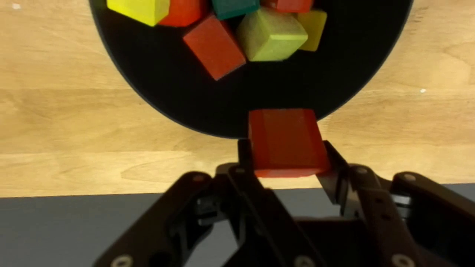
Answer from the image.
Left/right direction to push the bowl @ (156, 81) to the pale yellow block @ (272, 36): right.
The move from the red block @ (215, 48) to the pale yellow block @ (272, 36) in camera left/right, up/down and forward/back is 1.4in right, 0.1in up and 0.5in back.
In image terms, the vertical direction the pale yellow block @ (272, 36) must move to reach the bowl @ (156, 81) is down.
